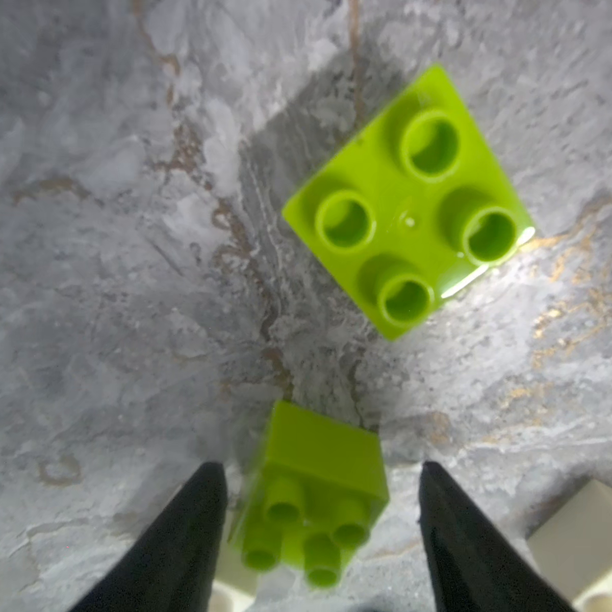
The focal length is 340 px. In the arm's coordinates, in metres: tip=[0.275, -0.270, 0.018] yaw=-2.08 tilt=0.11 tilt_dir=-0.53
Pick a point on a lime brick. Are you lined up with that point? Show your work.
Lime brick: pixel (323, 445)
Going straight down, the gripper lands at: (324, 489)
Offset right in the picture ≈ -0.001 m
Offset up in the picture ≈ 0.018 m
Picture right, in the arm's axes = (cos(yaw), sin(yaw)) = (cos(-2.08), sin(-2.08)) = (-0.487, -0.873)
Picture up, in the arm's axes = (-sin(yaw), cos(yaw)) = (0.873, -0.487)
Move = offset right × picture right + offset up × picture up = -0.001 × (-0.487, -0.873) + 0.018 × (0.873, -0.487) = (0.016, -0.008) m
Goal = tip + move = (0.275, -0.270) + (0.016, -0.008) = (0.291, -0.278) m
Length of the move = √(0.016² + (-0.008)²) = 0.018 m
Lined up (within 0.02 m)? 0.018 < 0.02, so yes
